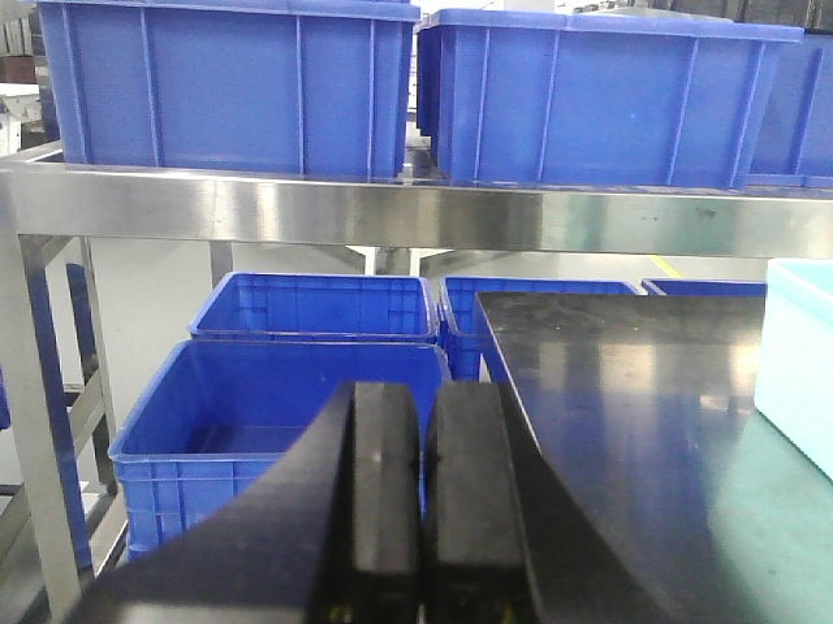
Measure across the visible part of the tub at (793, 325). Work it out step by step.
Real size ≈ 11.7 cm
Opposite edges: (793, 259), (793, 443)
Size in pixels = 443 − 259 = 184 px
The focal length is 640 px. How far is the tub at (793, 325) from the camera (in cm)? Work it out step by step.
Depth = focal length × real size / size in pixels = 640 × 11.7 / 184 = 40.7 cm
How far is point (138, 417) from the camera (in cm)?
79.7
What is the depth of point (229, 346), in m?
1.002
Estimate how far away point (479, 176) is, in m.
0.639
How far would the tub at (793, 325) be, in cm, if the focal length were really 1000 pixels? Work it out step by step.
Depth = focal length × real size / size in pixels = 1000 × 11.7 / 184 = 63.6 cm
